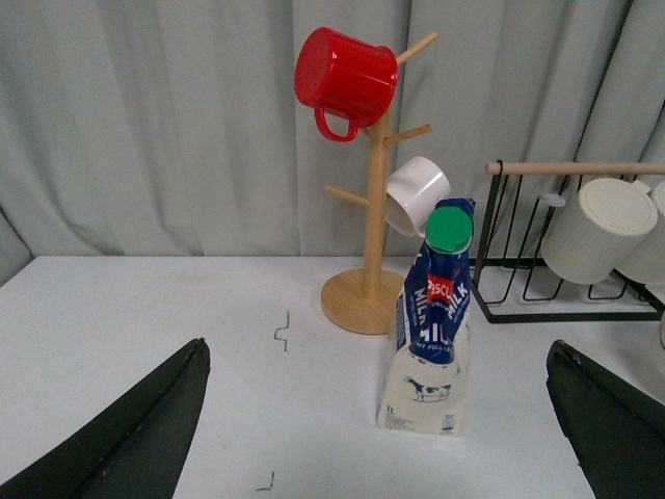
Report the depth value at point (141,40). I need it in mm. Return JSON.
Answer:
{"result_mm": 446}
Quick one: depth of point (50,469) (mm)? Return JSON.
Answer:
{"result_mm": 61}
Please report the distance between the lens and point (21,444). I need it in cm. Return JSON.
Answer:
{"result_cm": 36.0}
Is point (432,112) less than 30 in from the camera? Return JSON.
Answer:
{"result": true}
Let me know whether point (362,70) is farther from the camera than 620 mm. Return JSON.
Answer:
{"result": false}
